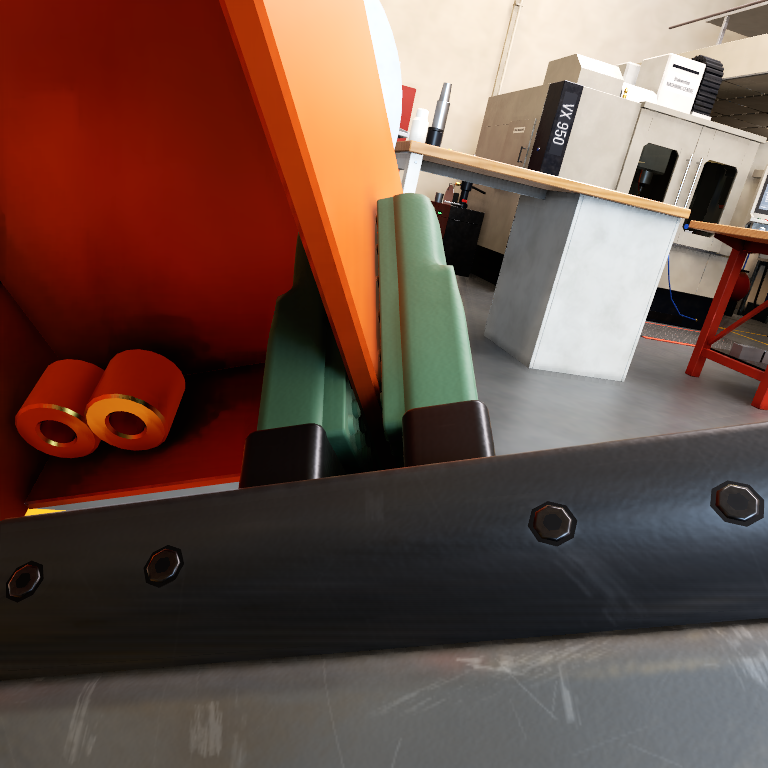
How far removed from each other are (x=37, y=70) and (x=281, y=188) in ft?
0.237

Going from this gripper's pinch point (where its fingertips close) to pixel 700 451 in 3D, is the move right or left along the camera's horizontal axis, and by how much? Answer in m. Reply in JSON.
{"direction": "right", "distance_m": 0.033}

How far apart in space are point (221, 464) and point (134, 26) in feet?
0.424

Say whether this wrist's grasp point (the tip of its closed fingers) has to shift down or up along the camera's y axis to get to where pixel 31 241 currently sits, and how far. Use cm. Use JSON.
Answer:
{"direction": "up", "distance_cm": 2.4}

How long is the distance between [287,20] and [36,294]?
0.626ft

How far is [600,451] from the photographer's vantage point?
66 mm

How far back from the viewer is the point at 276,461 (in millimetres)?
80

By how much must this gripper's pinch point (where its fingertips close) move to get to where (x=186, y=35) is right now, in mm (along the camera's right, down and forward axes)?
(-52, -69, 32)

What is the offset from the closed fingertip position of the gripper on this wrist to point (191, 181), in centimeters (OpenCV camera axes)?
(-6.0, -3.9, 5.9)

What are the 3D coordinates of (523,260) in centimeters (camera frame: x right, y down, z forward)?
(75.7, -67.0, 327.6)

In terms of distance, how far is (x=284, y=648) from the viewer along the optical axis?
6.0 cm

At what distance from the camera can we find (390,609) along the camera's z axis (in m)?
0.060

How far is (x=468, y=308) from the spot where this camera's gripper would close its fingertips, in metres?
4.444

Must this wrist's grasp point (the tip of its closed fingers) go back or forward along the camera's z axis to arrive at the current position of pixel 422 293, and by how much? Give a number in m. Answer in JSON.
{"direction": "back", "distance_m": 0.034}

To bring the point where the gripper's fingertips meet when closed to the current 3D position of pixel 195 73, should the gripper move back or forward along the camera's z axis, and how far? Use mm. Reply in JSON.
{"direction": "forward", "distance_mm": 38}

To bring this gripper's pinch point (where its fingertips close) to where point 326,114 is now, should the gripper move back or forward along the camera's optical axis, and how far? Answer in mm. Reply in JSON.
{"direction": "back", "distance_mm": 50}

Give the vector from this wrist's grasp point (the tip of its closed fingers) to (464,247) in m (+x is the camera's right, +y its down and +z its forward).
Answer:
(0.846, -1.410, 6.216)

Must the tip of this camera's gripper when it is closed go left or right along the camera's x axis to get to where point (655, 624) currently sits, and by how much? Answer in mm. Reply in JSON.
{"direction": "right", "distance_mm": 25}

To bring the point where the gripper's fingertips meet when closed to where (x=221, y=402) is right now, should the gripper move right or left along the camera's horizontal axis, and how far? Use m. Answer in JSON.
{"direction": "left", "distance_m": 0.061}

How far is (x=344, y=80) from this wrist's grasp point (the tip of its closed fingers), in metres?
0.040
